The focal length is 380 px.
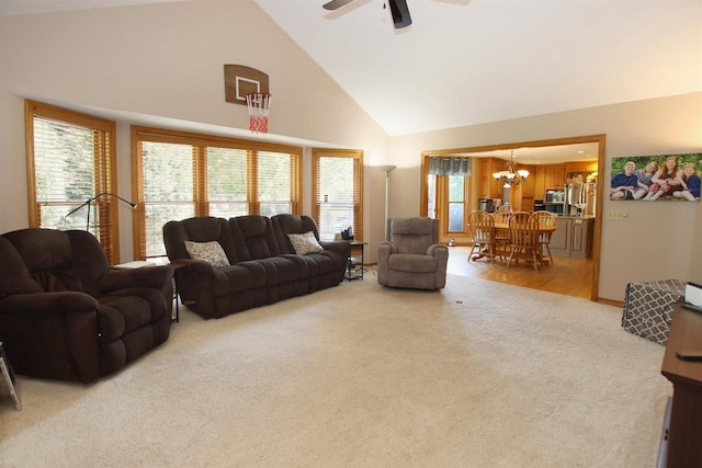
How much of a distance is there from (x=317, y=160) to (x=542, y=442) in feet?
16.6

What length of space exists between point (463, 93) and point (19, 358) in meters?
5.36

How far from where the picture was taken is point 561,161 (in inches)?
411

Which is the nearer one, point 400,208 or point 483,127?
point 483,127

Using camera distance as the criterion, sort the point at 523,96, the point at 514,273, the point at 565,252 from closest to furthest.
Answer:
1. the point at 523,96
2. the point at 514,273
3. the point at 565,252

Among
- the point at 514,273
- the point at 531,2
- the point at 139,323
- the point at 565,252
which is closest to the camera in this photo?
the point at 139,323

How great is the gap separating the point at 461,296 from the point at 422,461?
3.25 metres

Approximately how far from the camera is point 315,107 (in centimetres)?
557

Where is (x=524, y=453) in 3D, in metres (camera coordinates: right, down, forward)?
(0.89, 1.13, 1.93)

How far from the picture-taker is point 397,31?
4352mm

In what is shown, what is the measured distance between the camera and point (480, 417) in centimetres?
223

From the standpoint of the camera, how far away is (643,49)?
370 centimetres

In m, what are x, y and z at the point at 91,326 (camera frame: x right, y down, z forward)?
(-1.76, 0.63, 2.55)

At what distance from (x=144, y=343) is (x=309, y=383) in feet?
4.58

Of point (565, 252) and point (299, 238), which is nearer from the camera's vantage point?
point (299, 238)

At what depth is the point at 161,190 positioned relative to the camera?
4707 mm

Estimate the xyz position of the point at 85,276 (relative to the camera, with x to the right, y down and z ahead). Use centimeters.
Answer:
(-225, 36, 318)

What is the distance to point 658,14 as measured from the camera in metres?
3.33

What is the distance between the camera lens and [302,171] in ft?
20.0

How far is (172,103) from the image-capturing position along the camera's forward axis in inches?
159

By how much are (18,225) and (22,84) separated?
1179mm

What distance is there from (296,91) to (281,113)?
431mm

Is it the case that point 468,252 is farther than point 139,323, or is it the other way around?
point 468,252
